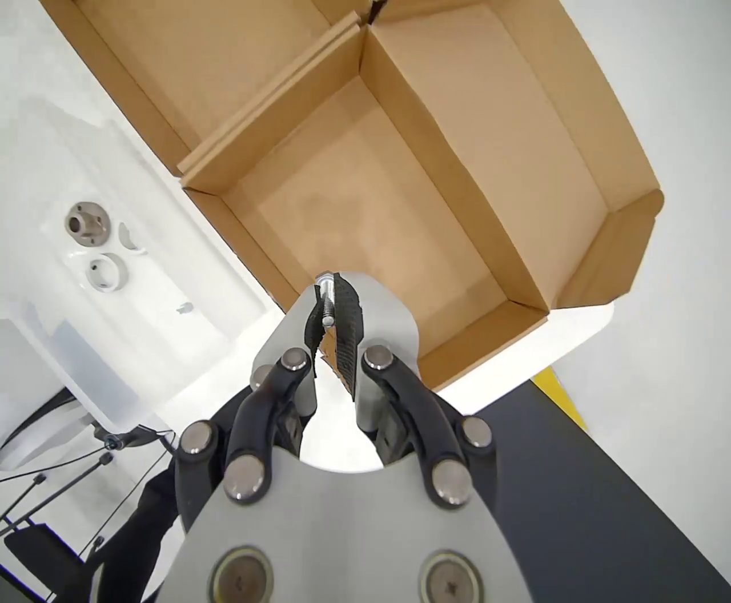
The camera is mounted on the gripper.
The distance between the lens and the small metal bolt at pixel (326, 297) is 12.6 centimetres.
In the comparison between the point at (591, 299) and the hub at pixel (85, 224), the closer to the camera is the point at (591, 299).
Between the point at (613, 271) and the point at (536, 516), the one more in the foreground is the point at (613, 271).
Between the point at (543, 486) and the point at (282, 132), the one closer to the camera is the point at (282, 132).
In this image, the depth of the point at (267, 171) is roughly 30.6 centimetres.
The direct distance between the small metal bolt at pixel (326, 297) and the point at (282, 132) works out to 24.2 centimetres.
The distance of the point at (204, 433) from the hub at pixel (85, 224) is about 38.3 centimetres.
